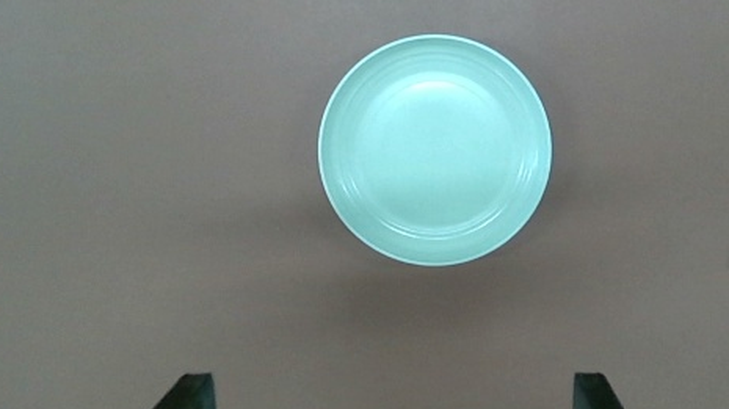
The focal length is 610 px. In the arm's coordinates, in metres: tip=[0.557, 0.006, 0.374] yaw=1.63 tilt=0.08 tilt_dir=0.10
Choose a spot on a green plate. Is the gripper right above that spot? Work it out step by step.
Green plate: at (433, 152)
Where the gripper would land: (421, 157)
Offset right in the picture ≈ 0.010 m
Offset up in the picture ≈ 0.003 m
Picture right, in the arm's axes = (cos(yaw), sin(yaw)) = (cos(1.63), sin(1.63)) = (-0.059, 0.998)
Picture up, in the arm's axes = (-sin(yaw), cos(yaw)) = (-0.998, -0.059)
Move = offset right * picture right + offset up * picture up = 0.010 * (-0.059, 0.998) + 0.003 * (-0.998, -0.059) = (-0.004, 0.010) m
Target = tip + move = (0.557, 0.006) + (-0.004, 0.010) = (0.553, 0.016) m
Length of the move = sqrt((-0.004)^2 + 0.010^2) = 0.011 m
Lined up (within 0.02 m)? 0.011 < 0.02, so yes
